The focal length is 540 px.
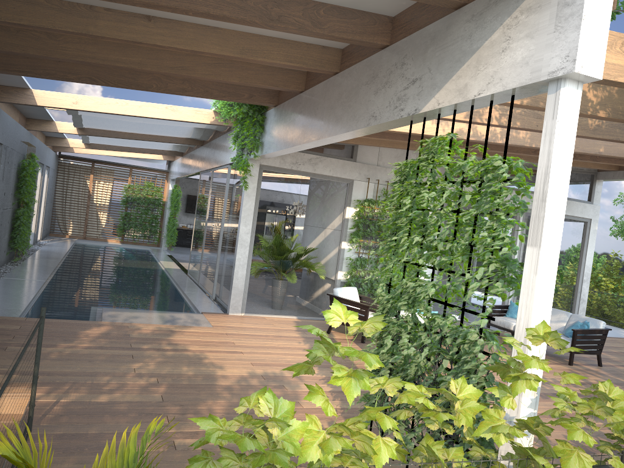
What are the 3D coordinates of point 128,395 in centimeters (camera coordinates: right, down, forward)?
(-165, 146, 488)

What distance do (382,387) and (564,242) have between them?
36.6ft

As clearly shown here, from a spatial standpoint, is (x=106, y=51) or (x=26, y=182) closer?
(x=106, y=51)

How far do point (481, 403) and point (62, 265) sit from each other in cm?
1301

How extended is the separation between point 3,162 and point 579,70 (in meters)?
10.5

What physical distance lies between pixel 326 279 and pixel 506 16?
708 centimetres

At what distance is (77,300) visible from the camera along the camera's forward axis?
9301mm

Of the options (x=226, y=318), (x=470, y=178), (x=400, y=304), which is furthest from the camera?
(x=226, y=318)

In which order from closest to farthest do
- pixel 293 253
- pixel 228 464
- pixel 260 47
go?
pixel 228 464 → pixel 260 47 → pixel 293 253

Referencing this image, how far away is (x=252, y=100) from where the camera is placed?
310 inches

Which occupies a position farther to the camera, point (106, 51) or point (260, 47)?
point (106, 51)

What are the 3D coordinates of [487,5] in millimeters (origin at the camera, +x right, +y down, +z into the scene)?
(1143, -1493, 3526)

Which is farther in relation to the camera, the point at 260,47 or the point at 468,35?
the point at 260,47

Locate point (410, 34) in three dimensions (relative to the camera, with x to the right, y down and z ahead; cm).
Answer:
(82, -166, 449)

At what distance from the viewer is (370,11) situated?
471 cm

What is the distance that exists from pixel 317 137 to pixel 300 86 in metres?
1.06

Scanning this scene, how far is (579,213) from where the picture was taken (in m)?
12.0

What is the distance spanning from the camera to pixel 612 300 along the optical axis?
1680cm

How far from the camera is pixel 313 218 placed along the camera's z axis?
9832mm

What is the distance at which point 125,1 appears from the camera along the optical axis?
409cm

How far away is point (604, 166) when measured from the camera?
11484 mm

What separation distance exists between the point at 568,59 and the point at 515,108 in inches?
167

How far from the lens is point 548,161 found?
9.64 feet
